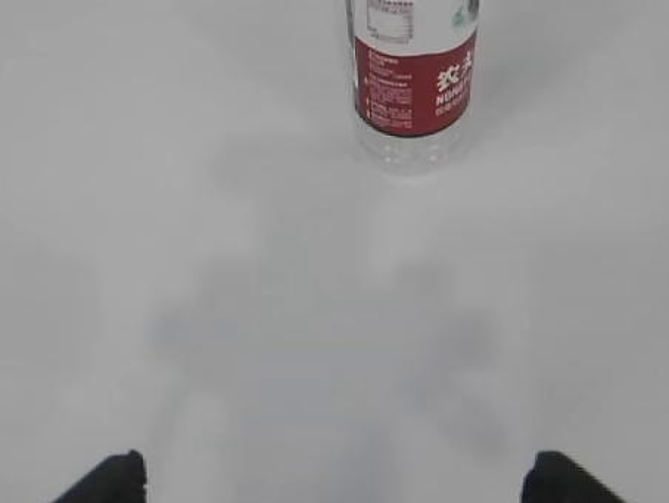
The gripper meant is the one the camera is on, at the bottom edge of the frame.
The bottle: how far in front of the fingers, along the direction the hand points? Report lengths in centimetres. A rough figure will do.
About 25cm

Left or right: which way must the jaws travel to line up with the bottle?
Right

